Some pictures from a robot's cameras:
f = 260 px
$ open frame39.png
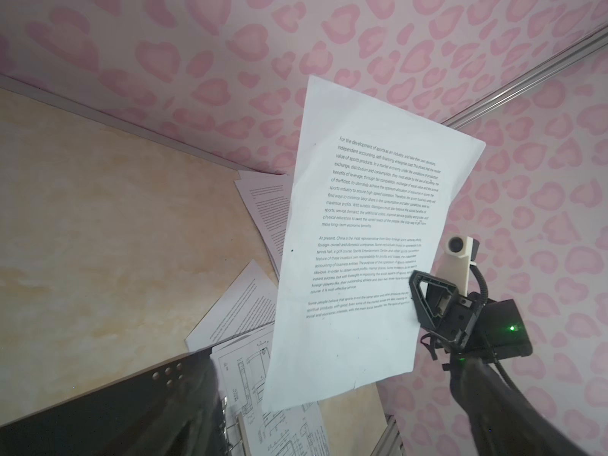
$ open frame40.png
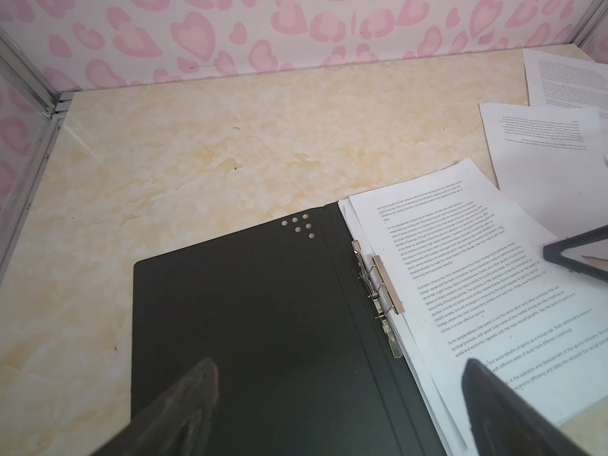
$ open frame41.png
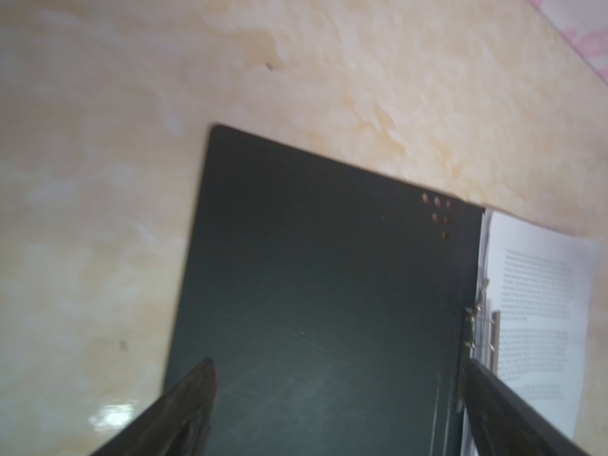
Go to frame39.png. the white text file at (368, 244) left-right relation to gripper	Right.
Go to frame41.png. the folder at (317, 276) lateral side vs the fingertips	Left.
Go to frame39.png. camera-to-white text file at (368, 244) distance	0.269 m.
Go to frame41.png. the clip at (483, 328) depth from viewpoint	0.280 m.
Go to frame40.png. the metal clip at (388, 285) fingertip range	0.209 m.
